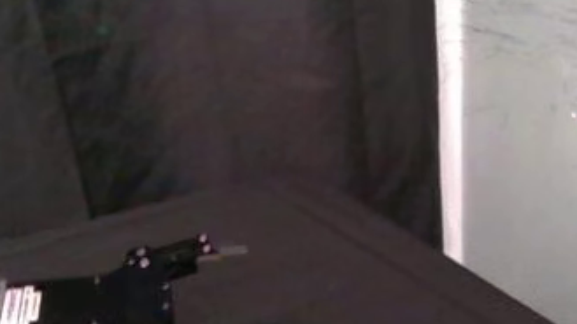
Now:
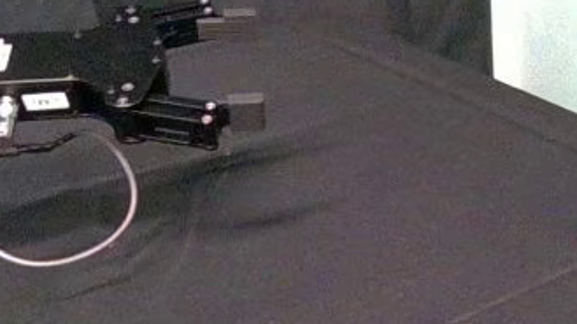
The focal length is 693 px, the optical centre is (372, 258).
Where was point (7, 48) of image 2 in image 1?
[37, 296]
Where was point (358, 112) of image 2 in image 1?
[327, 292]
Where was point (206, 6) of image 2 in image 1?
[204, 244]
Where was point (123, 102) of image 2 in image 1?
out of view
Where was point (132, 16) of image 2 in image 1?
[142, 259]
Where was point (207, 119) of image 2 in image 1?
out of view
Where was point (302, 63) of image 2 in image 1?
[273, 228]
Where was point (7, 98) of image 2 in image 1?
out of view
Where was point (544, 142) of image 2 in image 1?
out of view
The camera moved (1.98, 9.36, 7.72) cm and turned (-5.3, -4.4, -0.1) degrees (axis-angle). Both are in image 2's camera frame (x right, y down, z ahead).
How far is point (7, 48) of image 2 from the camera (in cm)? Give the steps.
In image 1: (37, 296)
Lens distortion: small
With the camera's turn undone = (37, 296) rotated by (5.3, 4.4, 0.1) degrees = (101, 231)
Shift in y = 231 − 48 = 183 px
Pixels from centre = 231 − 258 = -27 px
Depth = (focal length × move down − pixels from centre × move ahead) / shift = (693 × 9.36 − (-27) × 7.72) / 183 = (6486.48 − (-208.44)) / 183 = 6694.92 / 183 = 36.6 cm
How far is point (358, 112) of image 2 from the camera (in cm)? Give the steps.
In image 1: (327, 292)
Lens distortion: small
With the camera's turn undone = (327, 292) rotated by (5.3, 4.4, 0.1) degrees = (380, 228)
Shift in y = 228 − 112 = 116 px
Pixels from centre = 228 − 258 = -30 px
Depth = (focal length × move down − pixels from centre × move ahead) / shift = (693 × 9.36 − (-30) × 7.72) / 116 = (6486.48 − (-231.6)) / 116 = 6718.08 / 116 = 57.9 cm
